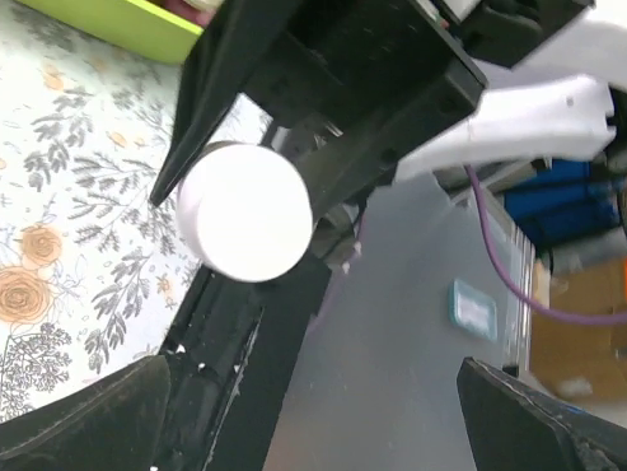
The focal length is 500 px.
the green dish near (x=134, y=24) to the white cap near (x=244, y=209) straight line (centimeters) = 33
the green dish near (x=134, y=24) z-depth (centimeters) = 40
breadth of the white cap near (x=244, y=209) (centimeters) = 5
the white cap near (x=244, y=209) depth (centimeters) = 17
